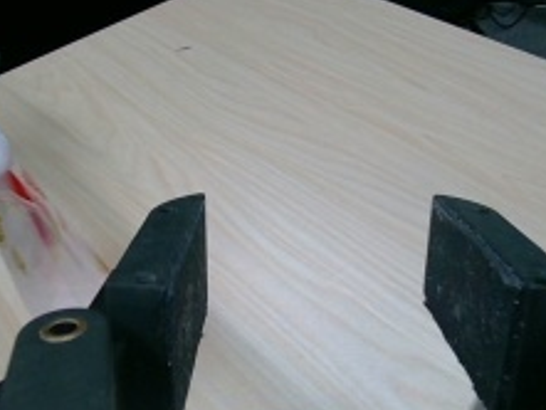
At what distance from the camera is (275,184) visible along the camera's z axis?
1.353 ft

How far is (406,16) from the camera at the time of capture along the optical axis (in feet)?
1.896

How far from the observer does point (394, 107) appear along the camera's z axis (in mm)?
468

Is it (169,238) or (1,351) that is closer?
(169,238)

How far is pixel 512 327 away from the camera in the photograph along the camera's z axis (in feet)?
0.236

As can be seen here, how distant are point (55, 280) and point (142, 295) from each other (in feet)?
0.595

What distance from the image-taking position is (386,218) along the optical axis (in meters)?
0.381

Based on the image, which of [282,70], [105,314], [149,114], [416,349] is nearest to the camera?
[105,314]

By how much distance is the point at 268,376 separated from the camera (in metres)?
0.305

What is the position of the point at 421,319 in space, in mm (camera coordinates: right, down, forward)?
(89, 69, 323)

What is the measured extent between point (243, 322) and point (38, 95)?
0.339 m

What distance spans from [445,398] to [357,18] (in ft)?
1.387

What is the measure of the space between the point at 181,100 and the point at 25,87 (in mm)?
168

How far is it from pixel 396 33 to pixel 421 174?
0.694 ft

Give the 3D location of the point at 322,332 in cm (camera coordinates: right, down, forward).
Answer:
(3.0, 7.6, 32.2)

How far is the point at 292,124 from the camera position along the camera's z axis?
1.515ft

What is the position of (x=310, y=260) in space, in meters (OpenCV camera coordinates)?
(0.025, 0.037, 0.359)

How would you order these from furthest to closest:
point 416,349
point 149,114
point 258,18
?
point 258,18
point 149,114
point 416,349

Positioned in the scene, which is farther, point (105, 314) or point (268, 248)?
point (268, 248)

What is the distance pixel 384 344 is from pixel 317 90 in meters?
0.261

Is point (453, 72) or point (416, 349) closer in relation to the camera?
point (416, 349)

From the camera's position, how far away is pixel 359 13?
0.588 metres

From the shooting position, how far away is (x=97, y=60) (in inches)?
22.05
